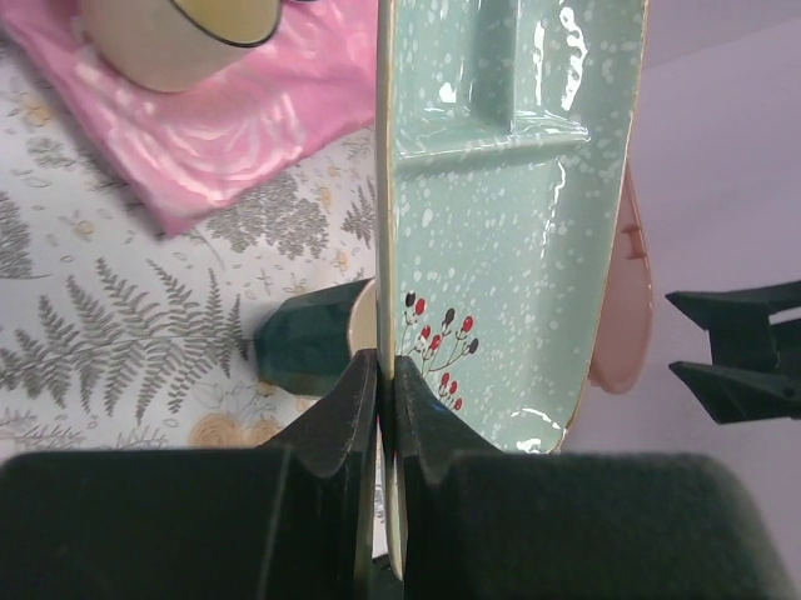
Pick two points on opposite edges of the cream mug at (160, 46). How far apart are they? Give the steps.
Physical span ≈ 9.8 cm
Opposite edges: (95, 46), (259, 46)
Span in the image = 259 - 95 = 164 px
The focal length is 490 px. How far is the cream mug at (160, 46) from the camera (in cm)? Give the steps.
Depth = focal length · physical span / span in the image = 490 · 9.8 / 164 = 29.3 cm
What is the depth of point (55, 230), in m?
0.27
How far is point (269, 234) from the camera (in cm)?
38.5
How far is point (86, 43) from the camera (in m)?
0.28
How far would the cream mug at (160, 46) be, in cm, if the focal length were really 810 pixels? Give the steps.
Depth = focal length · physical span / span in the image = 810 · 9.8 / 164 = 48.4 cm
